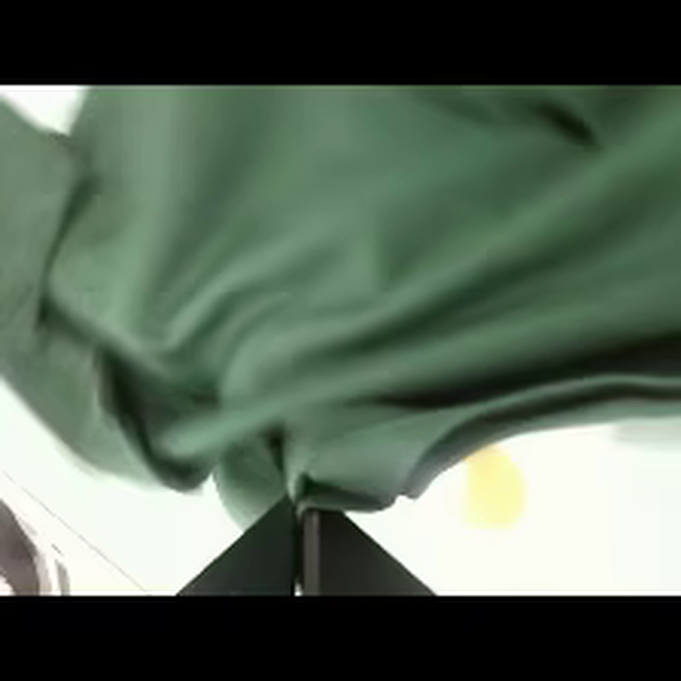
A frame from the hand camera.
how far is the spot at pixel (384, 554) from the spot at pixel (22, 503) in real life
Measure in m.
0.582
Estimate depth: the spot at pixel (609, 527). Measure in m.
0.236
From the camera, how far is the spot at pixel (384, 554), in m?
0.151
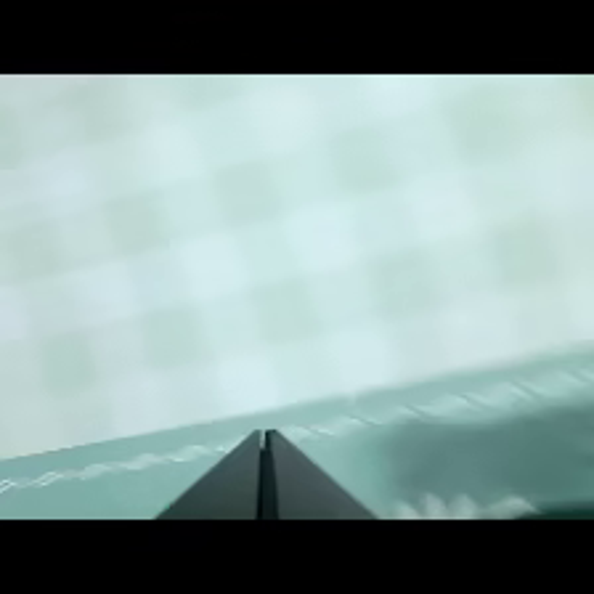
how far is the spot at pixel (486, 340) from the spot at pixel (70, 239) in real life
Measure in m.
0.299
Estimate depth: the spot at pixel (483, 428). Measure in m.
0.411
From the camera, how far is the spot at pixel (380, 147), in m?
0.411
